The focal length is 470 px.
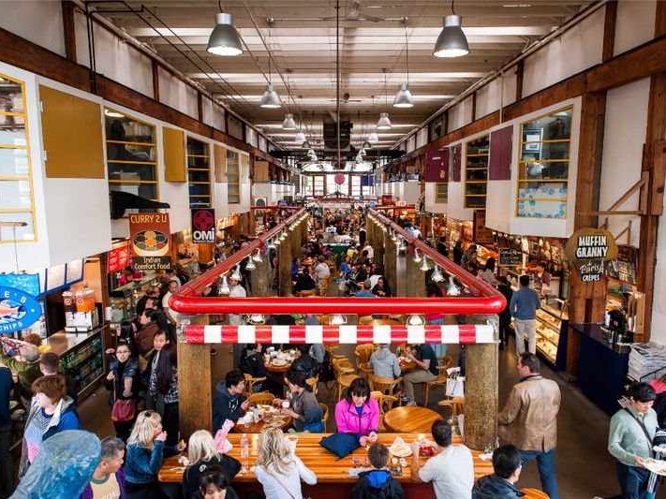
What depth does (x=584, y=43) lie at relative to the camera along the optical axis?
26.3 feet

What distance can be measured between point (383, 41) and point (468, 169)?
4.68 metres

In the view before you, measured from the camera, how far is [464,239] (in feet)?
57.0

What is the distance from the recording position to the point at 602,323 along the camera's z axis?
8206mm

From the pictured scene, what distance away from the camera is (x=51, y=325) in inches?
325

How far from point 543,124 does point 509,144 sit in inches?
34.3

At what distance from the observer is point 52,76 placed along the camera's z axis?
6.81 meters

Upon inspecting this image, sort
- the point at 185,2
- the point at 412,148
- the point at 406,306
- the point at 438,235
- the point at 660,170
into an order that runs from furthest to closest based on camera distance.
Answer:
the point at 412,148
the point at 438,235
the point at 185,2
the point at 660,170
the point at 406,306

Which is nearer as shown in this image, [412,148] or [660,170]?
[660,170]

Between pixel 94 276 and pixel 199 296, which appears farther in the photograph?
pixel 94 276

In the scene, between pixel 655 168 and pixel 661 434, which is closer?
pixel 661 434

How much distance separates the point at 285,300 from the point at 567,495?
4018 millimetres

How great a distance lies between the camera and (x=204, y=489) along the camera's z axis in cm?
320

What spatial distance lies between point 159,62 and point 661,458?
11.3m

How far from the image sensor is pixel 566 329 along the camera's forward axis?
864cm

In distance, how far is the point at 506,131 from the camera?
954cm

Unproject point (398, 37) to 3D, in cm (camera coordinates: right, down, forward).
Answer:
(135, -437, 980)

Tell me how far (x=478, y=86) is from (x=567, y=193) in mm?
6263

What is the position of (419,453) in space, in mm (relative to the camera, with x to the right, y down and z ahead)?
(837, 1984, 4612)

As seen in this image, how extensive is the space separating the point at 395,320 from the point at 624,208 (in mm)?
4973

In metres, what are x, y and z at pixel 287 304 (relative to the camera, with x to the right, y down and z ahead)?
(-0.40, 0.48, 4.11)

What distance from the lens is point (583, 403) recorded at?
761 centimetres

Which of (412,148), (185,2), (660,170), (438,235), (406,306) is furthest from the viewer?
(412,148)
